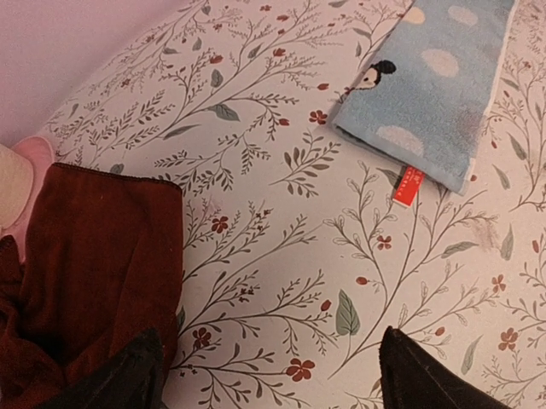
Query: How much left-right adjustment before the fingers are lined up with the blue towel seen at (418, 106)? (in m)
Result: Best guess: 0.131 metres to the right.
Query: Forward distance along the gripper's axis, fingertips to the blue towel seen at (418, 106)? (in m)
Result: Looks like 0.181 metres.
